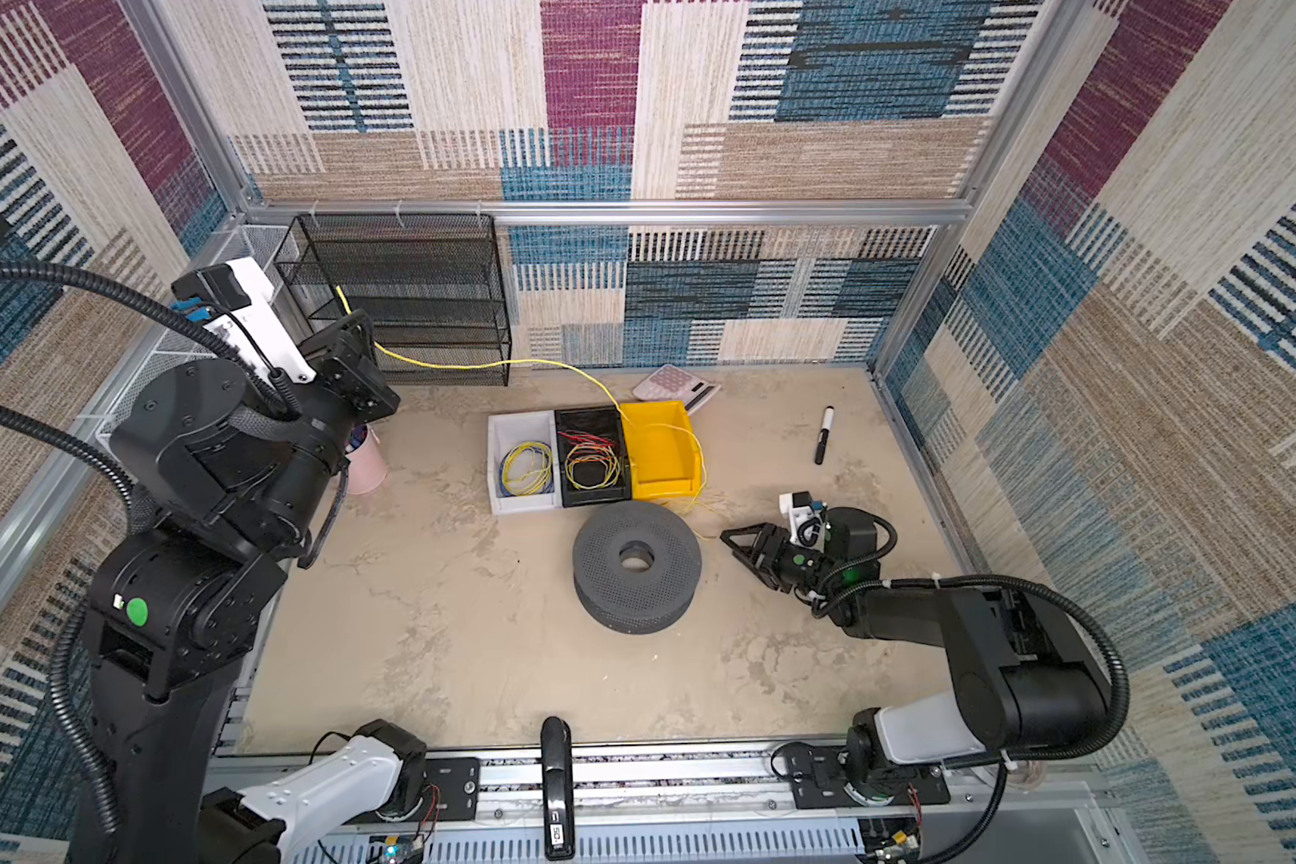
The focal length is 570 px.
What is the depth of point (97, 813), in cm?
32.6
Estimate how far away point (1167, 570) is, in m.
0.66
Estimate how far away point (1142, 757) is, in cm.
70.0
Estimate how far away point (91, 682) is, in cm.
32.2
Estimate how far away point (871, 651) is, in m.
0.86
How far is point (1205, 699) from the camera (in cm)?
62.3
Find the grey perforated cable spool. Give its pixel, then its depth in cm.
(659, 594), 84.9 cm
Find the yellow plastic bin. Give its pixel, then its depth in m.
(657, 466), 1.067 m
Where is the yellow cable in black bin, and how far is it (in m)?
(612, 466), 1.033 m
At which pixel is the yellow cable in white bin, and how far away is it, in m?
(527, 470), 1.010 m
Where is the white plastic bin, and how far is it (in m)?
(523, 463), 1.057 m
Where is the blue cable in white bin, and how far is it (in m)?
(526, 470), 1.010 m
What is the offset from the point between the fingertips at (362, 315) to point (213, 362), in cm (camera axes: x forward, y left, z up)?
-17.3, 1.5, -5.9
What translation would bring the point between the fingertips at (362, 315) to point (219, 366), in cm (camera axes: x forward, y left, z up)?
-17.5, 1.1, -6.2
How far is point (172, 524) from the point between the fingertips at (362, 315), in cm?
21.6
